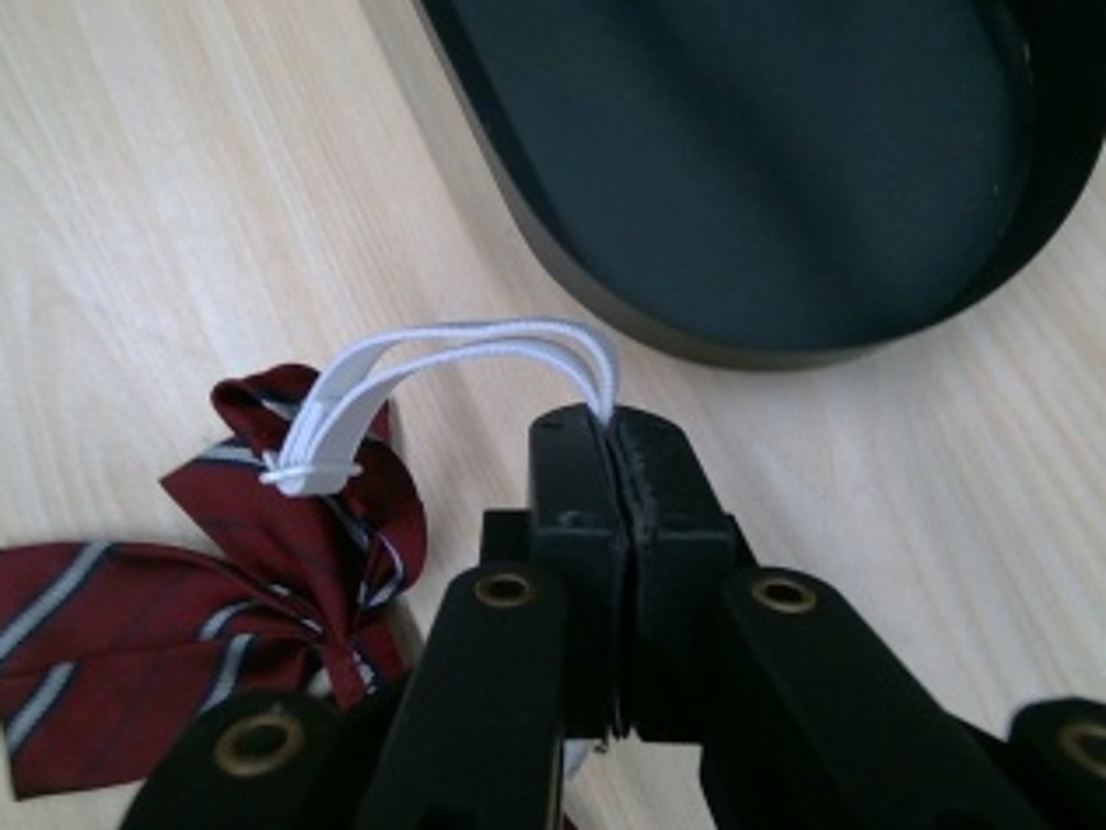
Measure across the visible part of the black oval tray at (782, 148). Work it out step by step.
True size ≈ 14.4 cm
Edge pixels: (498, 180), (1086, 180)
Apparent size = 1086 − 498 = 588 px
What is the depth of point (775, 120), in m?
0.210
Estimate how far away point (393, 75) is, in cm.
21.6
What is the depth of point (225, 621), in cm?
19.2
